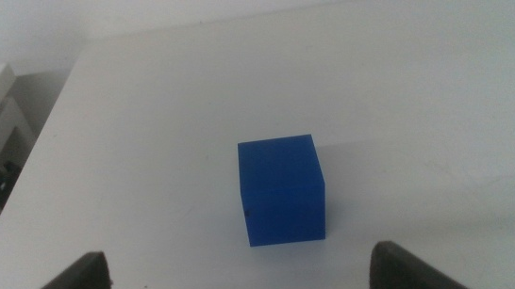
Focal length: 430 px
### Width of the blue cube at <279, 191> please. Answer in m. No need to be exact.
0.05

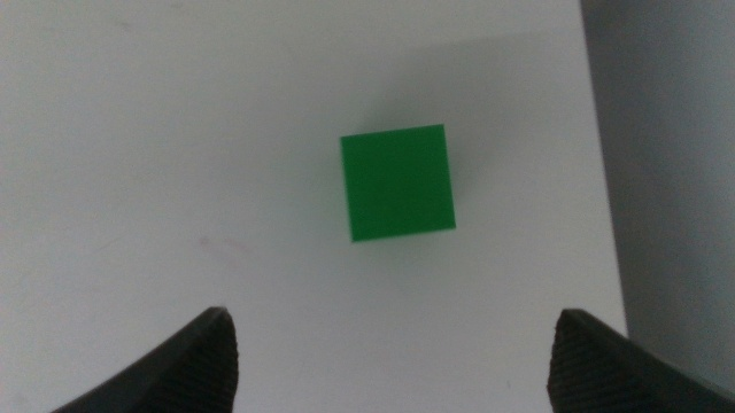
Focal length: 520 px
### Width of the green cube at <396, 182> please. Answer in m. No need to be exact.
0.05

